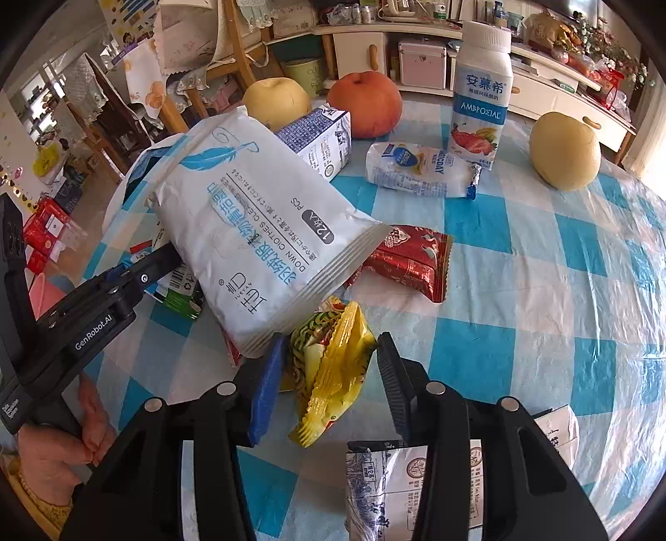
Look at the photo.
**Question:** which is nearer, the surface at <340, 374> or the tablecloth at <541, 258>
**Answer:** The surface at <340, 374>.

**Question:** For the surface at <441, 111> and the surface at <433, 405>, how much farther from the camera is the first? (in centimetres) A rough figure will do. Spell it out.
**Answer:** Eighteen centimetres.

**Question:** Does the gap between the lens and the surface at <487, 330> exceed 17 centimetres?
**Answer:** No.

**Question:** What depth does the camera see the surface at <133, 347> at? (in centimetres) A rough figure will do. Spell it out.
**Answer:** Seventeen centimetres.

